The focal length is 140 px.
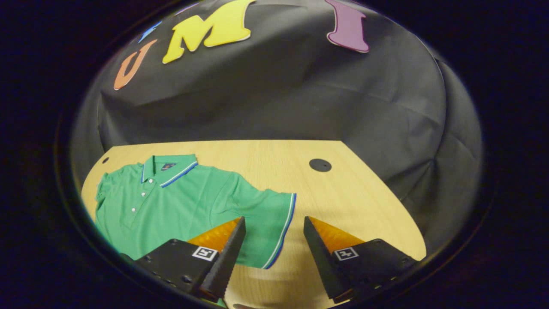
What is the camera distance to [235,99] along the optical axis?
1.155ft

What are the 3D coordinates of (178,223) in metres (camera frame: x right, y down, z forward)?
(-0.147, 0.110, 0.145)

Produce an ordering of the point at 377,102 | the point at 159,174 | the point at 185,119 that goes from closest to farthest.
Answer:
the point at 159,174 < the point at 377,102 < the point at 185,119

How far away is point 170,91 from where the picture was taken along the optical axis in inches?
11.61

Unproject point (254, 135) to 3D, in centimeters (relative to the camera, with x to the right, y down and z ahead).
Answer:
(-7.1, -8.5, 43.6)

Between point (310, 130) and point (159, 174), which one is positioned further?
point (310, 130)

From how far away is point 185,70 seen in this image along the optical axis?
26.1cm

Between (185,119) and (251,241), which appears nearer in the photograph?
(251,241)

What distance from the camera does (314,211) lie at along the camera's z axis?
20.3cm

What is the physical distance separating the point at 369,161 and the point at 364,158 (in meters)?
0.027

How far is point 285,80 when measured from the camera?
0.317 metres

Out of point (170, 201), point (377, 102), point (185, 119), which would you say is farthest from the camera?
point (185, 119)

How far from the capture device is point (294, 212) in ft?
0.659

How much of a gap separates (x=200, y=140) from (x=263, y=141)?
0.233m

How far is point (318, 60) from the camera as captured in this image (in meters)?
0.264

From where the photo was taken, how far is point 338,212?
0.199 meters

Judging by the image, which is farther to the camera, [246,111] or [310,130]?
[310,130]

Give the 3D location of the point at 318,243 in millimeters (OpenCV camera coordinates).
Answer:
(36, 80, 91)

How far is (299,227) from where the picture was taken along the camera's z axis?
0.176 meters

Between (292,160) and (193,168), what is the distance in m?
0.236

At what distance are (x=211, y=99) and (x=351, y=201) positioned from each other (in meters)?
0.460

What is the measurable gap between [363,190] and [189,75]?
577mm

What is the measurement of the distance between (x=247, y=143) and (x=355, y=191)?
324 mm
